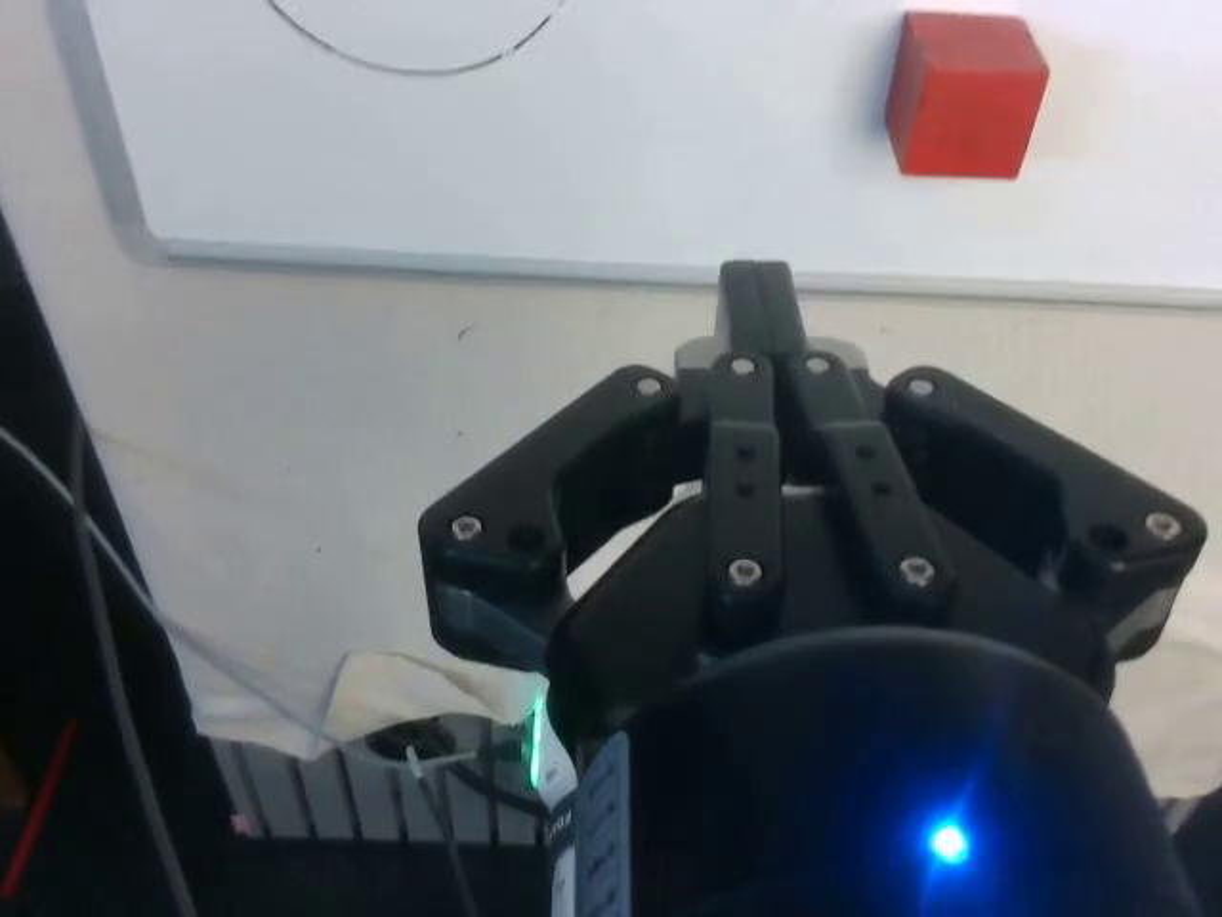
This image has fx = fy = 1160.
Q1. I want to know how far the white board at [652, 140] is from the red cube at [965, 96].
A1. approx. 5.6 inches

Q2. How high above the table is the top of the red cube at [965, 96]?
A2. approx. 2.3 inches

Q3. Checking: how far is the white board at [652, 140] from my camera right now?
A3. approx. 21.1 inches

